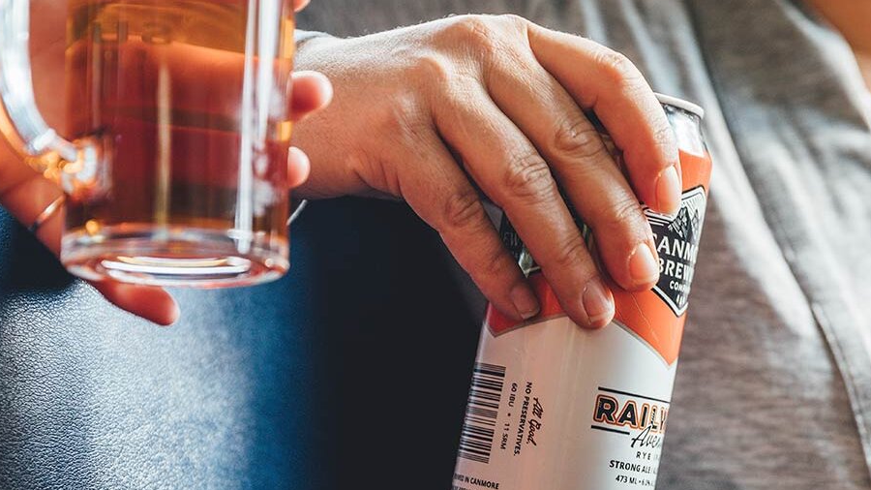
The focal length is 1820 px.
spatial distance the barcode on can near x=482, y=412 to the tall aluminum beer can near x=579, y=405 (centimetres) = 4
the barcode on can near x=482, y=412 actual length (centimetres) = 3
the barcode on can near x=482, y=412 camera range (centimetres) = 61
